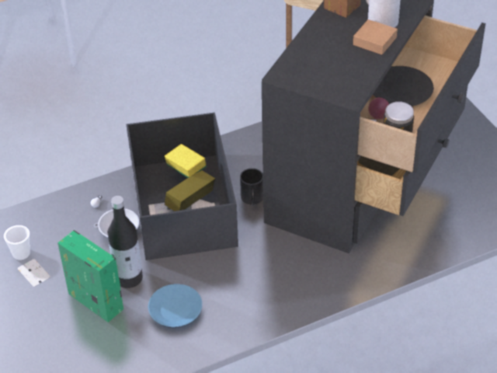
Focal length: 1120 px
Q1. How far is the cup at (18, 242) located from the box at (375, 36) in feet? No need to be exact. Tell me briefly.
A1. The Euclidean distance from the cup at (18, 242) to the box at (375, 36) measures 4 feet.

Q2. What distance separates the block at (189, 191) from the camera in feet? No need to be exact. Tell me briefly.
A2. Relative to the camera, the block at (189, 191) sits at a depth of 10 feet.

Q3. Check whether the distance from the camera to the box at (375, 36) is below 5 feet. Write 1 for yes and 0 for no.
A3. 0

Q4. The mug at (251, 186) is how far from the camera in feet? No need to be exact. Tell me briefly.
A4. The range from the camera to the mug at (251, 186) is 10 feet.

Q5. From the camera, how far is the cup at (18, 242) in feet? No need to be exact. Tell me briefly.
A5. Relative to the camera, the cup at (18, 242) sits at a depth of 10 feet.

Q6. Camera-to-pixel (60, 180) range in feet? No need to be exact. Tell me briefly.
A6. The estimated depth of pixel (60, 180) from the camera is 15 feet.

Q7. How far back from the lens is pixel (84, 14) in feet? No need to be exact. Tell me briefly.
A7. The distance from the camera to pixel (84, 14) is 17 feet.

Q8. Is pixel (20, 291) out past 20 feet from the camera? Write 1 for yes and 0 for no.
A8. 0

